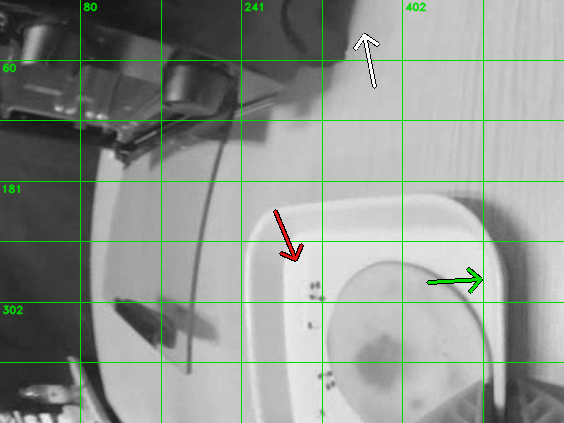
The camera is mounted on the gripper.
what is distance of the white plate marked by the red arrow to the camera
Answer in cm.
approximately 22.7cm
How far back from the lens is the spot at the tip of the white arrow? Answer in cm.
approximately 22.4cm
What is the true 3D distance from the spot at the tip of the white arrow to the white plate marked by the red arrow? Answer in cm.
approximately 13.5cm
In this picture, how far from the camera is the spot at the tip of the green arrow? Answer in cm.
approximately 14.0cm
